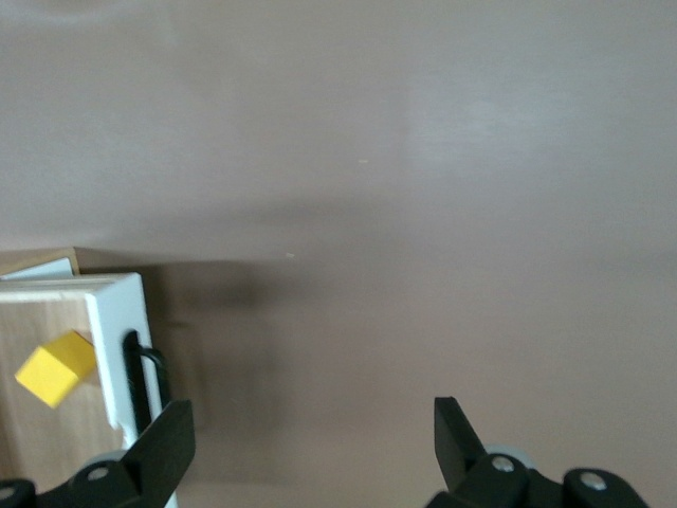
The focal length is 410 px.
I want to know how far pixel x=509, y=304 is from the camera. Tell me briefly.
=> 0.524m, roughly.
Give me the depth of the open drawer seen at x=124, y=318. Tell me briefly.
=> Depth: 0.421m.
What's the range from the camera to pixel x=61, y=113? Answer in a sentence.
=> Pixel x=61, y=113 sits about 0.532m away.
Tell me the distance from the camera to pixel x=422, y=127. Tell me briefly.
=> Somewhere near 0.490m.
Is it pixel x=87, y=282 or pixel x=372, y=358 that's closer to the camera? Answer in a sentence.
=> Pixel x=87, y=282 sits closer.
camera to pixel x=635, y=143 distance pls
Tell me briefly.
=> 0.467m or so.
From the camera, how far is pixel x=642, y=176? Answer in a sentence.
=> I'd say 0.474m.
